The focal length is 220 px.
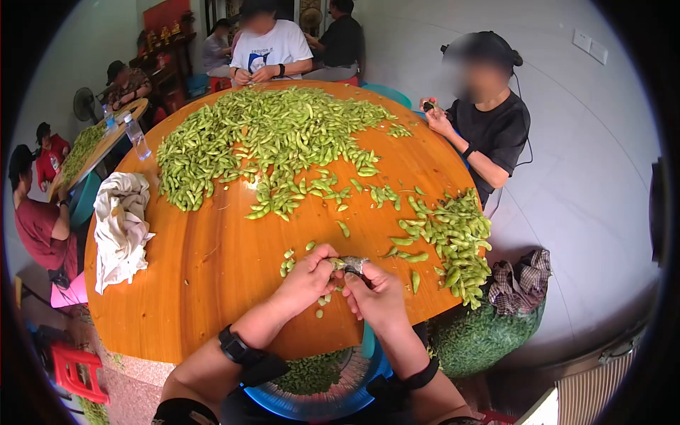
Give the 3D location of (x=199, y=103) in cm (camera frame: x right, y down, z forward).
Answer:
(-64.4, -51.1, 78.4)

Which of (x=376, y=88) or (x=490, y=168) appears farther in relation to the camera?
(x=376, y=88)

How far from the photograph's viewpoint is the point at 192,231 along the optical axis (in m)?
0.394

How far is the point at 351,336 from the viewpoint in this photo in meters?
0.309

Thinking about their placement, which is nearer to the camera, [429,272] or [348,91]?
[429,272]

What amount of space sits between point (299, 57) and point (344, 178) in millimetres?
905

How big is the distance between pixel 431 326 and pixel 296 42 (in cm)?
168.1

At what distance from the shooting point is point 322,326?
1.031 ft

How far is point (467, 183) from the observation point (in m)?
0.558

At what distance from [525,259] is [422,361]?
0.844 metres

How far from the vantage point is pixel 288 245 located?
39.9 cm

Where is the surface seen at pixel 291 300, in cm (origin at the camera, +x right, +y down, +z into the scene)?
(-5.8, 11.6, 26.6)

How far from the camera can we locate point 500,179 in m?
0.611

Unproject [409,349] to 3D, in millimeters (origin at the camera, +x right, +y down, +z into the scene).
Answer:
(97, 181, 233)

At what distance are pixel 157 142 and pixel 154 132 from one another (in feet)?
0.372

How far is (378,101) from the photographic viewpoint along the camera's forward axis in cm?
83.5

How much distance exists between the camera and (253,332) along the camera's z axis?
9.40 inches

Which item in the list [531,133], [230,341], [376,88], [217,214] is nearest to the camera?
[230,341]

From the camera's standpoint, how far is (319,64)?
5.859ft

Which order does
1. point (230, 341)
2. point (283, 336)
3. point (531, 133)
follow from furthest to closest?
point (531, 133), point (283, 336), point (230, 341)

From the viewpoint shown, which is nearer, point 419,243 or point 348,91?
point 419,243

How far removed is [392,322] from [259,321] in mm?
173

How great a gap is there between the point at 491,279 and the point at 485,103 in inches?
28.13
